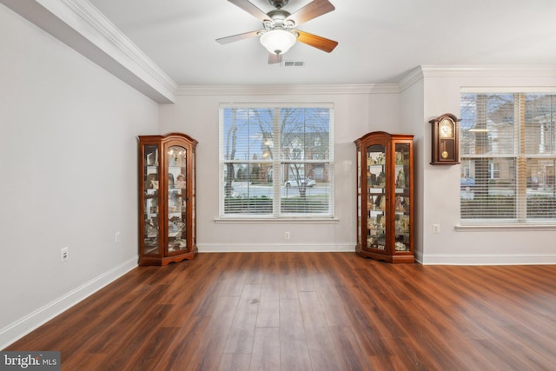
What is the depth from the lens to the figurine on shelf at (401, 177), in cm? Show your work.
Edge pixels: (400, 167), (401, 188)
Physical span across the view ≈ 31.1 cm
Apparent span = √((401 - 400)² + (188 - 167)²) = 21 px
Focal length ≈ 280 px
Depth = focal length · physical span / apparent span = 280 · 31.1 / 21 = 414.7 cm
